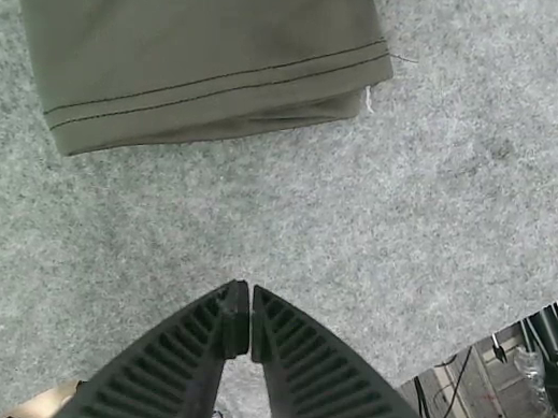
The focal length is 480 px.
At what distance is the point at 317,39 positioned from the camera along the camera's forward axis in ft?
0.75

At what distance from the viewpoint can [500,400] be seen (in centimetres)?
115.1

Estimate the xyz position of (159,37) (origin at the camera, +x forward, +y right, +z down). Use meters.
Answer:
(0.213, -0.052, -0.075)

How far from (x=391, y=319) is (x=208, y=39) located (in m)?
0.18

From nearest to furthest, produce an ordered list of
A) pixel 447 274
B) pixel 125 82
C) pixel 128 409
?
pixel 128 409 → pixel 125 82 → pixel 447 274

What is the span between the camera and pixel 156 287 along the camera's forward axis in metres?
0.26

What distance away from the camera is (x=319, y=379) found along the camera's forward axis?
3.78 inches

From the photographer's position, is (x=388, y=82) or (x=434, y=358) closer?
(x=388, y=82)

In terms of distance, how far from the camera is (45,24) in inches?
8.05

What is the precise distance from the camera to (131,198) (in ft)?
0.81

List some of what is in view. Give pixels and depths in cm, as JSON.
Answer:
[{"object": "olive shirt", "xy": [198, 34], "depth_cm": 21.7}]

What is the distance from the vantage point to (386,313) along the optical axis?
280mm

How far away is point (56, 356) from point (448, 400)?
1083 mm

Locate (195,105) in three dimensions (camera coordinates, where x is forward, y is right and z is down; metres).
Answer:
(0.215, -0.037, -0.046)

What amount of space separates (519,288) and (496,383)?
993 mm

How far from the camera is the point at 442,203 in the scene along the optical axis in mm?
273

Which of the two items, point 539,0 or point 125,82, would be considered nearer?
point 125,82

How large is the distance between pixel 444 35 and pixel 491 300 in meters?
0.15
